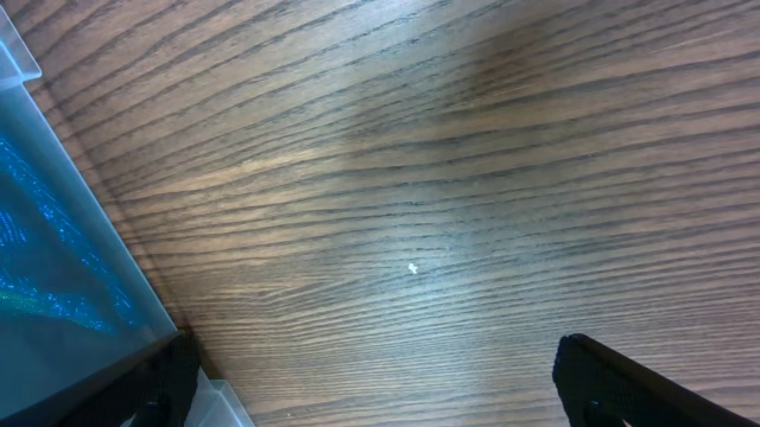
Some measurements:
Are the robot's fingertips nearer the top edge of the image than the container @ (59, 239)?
No.
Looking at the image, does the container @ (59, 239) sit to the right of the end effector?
no
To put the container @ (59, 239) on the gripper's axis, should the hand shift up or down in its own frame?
Move down.
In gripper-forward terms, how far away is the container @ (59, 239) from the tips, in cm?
I'd say 10.8 centimeters.
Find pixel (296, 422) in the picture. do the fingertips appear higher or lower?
In the picture, the fingertips appear higher than pixel (296, 422).
